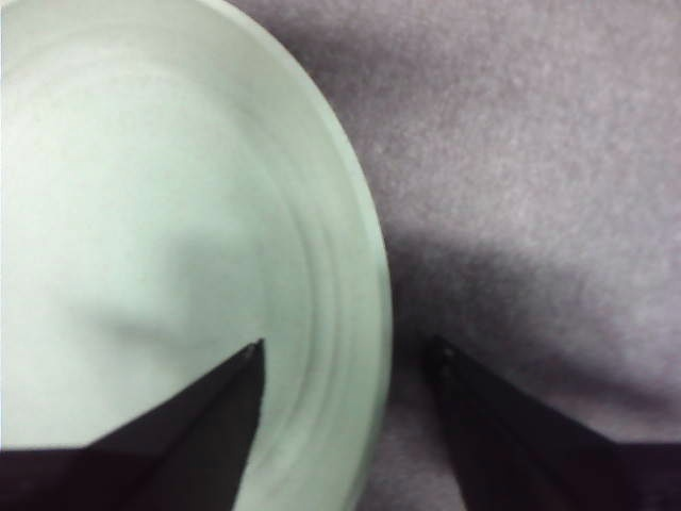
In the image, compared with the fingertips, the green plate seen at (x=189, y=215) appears higher.
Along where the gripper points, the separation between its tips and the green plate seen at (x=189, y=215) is 3cm.
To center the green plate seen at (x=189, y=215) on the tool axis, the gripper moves 5cm left and 3cm up.
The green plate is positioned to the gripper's left.
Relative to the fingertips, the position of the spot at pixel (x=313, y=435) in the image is lower.
